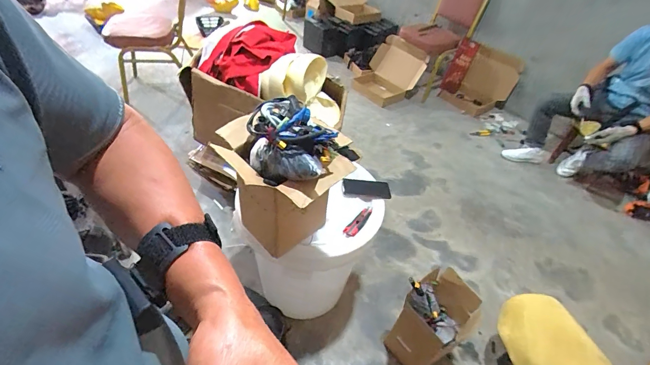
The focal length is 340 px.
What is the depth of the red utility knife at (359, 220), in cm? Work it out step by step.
Edges: (372, 208), (345, 235)
Physical size parallel to the image plane ≈ 11.7 cm
Size in the image = √((372 - 345)² + (235 - 208)²) = 38 px
Distance from the camera = focal length × physical size / size in the image = 340 × 11.7 / 38 = 104.7 cm
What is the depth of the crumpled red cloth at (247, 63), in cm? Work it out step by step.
Edges: (198, 67), (296, 36)
Physical size parallel to the image plane ≈ 42.7 cm
Size in the image = √((296 - 198)² + (67 - 36)²) = 103 px
Distance from the camera = focal length × physical size / size in the image = 340 × 42.7 / 103 = 141.0 cm
